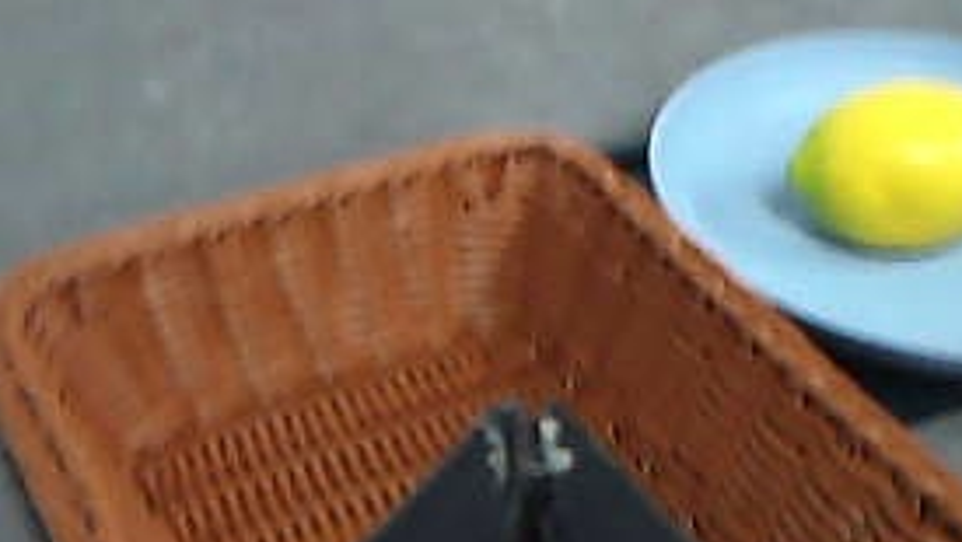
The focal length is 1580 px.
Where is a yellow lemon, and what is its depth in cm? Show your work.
Position in the image: (907, 162)
Edge pixels: (907, 82), (907, 250)
Apparent span = 250 − 82 = 168 px
Physical span ≈ 5.7 cm
Depth = focal length × physical span / apparent span = 1580 × 5.7 / 168 = 53.6 cm
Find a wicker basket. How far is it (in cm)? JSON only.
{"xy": [225, 382], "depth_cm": 46.9}
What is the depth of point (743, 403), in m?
0.43
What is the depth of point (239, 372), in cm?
47.1
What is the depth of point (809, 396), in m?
0.41
